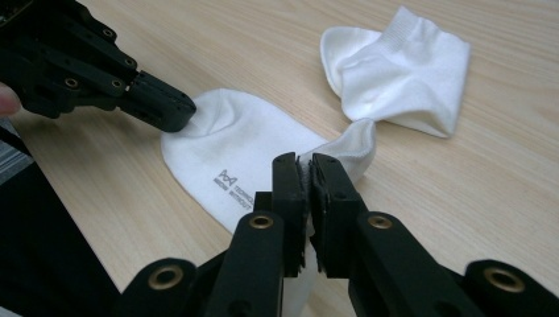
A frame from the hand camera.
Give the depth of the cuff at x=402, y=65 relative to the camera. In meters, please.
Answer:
0.187 m
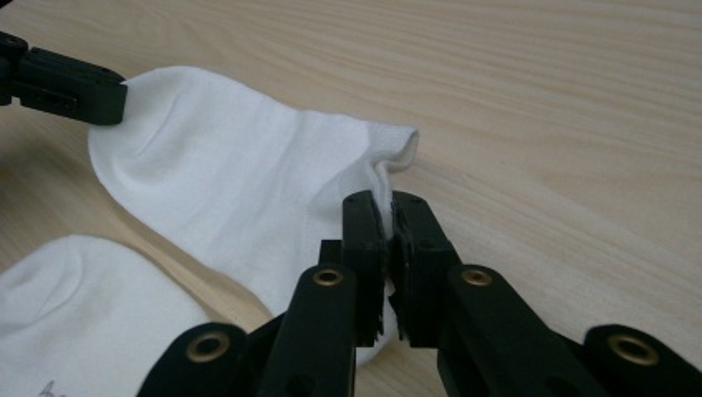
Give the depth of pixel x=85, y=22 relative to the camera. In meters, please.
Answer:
0.298 m
